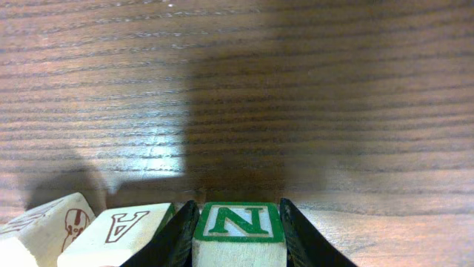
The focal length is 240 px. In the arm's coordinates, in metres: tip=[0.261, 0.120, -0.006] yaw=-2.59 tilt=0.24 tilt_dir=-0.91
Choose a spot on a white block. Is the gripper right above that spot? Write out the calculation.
White block: at (37, 236)
Where the gripper would land: (234, 220)
Error right in the image: about -0.067 m
Error up in the image: about 0.001 m
Image right, in the arm's axes = (cos(yaw), sin(yaw)) = (cos(-2.59), sin(-2.59)) = (-0.852, -0.524)
Image up, in the arm's axes = (-sin(yaw), cos(yaw)) = (0.524, -0.852)
Move = error right * image right + error up * image up = -0.067 * (-0.852, -0.524) + 0.001 * (0.524, -0.852) = (0.058, 0.034) m
New position = tip + move = (0.261, 0.120) + (0.058, 0.034) = (0.319, 0.154) m
Distance to move = sqrt(0.058^2 + 0.034^2) = 0.067 m
Lined up (within 0.02 m)? 0.067 >= 0.02, so no
